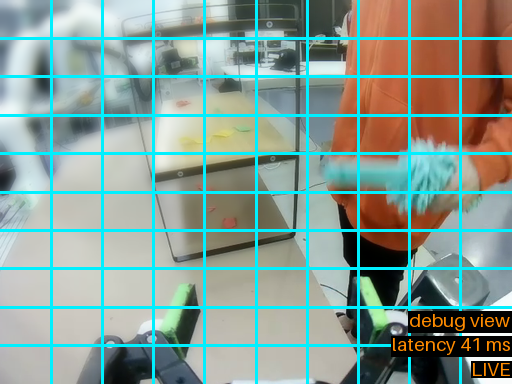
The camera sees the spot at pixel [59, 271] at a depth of 43.4 centimetres.
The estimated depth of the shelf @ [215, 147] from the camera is 43.0 centimetres.
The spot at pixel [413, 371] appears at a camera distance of 8.3 centimetres.
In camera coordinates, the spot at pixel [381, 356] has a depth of 7.8 centimetres.
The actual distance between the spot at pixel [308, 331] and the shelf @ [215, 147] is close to 28.8 centimetres.
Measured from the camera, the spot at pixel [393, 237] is 61.4 centimetres away.
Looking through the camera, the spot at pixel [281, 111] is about 364.6 centimetres away.
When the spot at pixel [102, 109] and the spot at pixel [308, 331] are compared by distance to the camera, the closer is the spot at pixel [308, 331].
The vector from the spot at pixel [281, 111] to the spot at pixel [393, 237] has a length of 323.7 centimetres.
